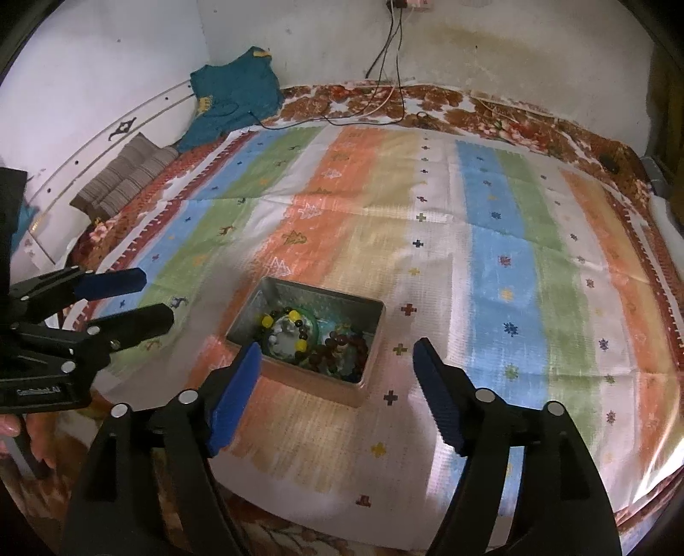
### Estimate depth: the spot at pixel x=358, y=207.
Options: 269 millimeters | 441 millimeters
441 millimeters

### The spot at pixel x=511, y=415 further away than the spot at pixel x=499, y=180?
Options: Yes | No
No

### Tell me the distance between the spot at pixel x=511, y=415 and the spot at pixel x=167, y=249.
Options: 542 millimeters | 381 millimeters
542 millimeters

